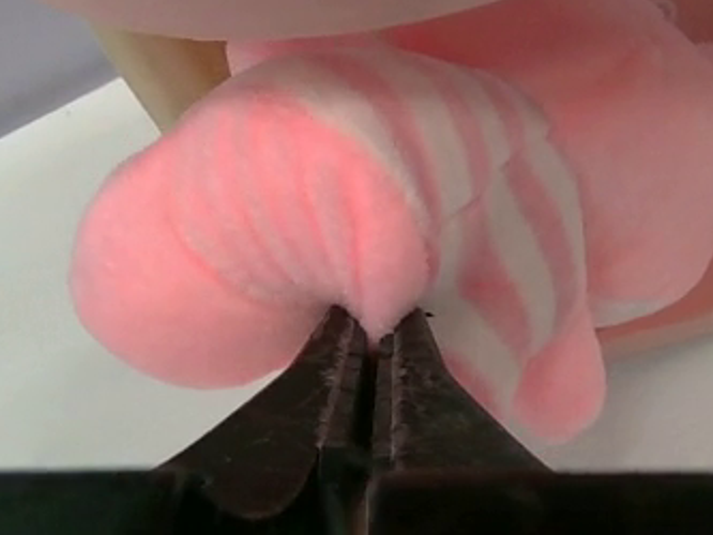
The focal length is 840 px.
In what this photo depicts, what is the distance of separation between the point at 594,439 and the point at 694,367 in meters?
0.039

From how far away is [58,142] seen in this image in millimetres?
360

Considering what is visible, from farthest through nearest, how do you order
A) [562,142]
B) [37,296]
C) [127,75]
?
[37,296]
[127,75]
[562,142]

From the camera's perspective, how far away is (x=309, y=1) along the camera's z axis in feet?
0.361

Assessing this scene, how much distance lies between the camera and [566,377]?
17.0 cm

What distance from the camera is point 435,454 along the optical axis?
0.264 ft

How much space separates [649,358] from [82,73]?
0.265 meters

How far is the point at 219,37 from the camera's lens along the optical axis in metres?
0.119

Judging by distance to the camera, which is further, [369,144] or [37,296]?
[37,296]

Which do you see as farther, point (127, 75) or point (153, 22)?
point (127, 75)

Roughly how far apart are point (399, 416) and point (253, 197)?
0.166ft

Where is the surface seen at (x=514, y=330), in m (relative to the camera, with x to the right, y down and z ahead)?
(0.029, 0.012, 0.154)

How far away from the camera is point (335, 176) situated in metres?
0.126

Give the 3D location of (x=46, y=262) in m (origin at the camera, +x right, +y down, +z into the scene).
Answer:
(-0.120, -0.002, 0.332)

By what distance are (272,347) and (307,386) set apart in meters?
0.040

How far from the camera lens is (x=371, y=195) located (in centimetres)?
12.6

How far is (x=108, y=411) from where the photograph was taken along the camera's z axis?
297 millimetres

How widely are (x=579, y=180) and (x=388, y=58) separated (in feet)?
0.164

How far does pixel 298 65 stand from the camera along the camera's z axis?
0.443 feet

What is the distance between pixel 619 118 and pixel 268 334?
84mm

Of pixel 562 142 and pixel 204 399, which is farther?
pixel 204 399

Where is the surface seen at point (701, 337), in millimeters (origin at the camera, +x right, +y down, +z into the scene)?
(109, 22, 258)

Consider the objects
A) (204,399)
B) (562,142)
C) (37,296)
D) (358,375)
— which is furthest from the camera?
(37,296)
